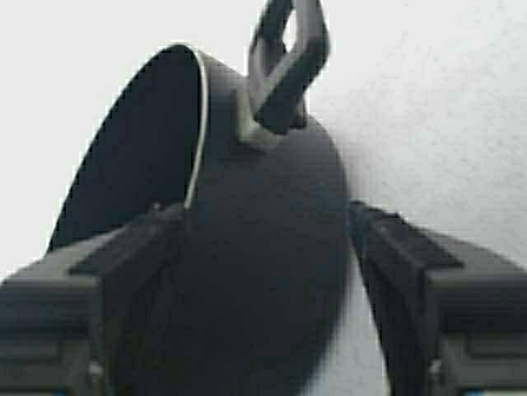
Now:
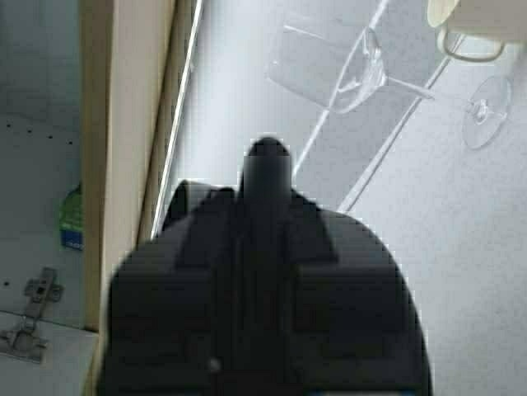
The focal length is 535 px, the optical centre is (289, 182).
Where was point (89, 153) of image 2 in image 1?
out of view
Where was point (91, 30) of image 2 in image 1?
out of view
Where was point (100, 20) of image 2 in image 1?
out of view
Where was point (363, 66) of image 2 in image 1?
out of view
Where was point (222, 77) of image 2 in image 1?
out of view
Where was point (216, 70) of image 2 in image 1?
out of view
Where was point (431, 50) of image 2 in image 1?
out of view
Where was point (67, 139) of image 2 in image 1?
out of view
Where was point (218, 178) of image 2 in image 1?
out of view
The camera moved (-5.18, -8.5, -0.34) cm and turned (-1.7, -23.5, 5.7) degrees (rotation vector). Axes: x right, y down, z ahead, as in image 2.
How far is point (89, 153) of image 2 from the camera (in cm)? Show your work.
In image 1: out of view, so can't triangulate
Estimated depth ≈ 37.5 cm
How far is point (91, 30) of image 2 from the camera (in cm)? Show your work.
In image 1: out of view, so can't triangulate
Estimated depth ≈ 28.7 cm
